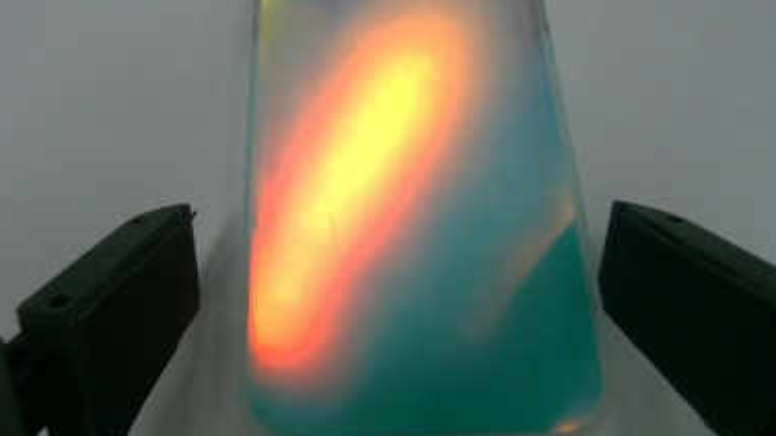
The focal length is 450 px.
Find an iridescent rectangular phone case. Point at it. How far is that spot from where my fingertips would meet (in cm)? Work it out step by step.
Where the fingertips would meet: pixel (388, 225), depth: about 11.4 cm
Iridescent rectangular phone case: pixel (420, 313), depth: about 9.5 cm
Forward = object depth - fingertip depth = 9.5 - 11.4 = -1.9 cm
Right of the fingertips: about 0.5 cm
Down from the fingertips: about 1.8 cm
Distance = sqrt(forward^2 + right^2 + down^2) = sqrt((-1.9)^2 + 0.5^2 + 1.8^2) = 2.7 cm
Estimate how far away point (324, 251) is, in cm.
10.6
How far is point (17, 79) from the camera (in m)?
0.123
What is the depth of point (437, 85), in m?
0.116
